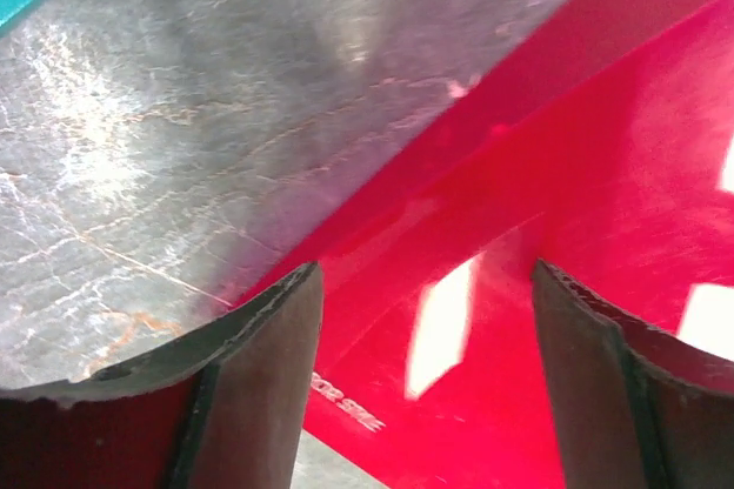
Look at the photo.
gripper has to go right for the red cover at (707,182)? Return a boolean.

true

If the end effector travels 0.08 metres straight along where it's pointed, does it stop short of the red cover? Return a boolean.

false

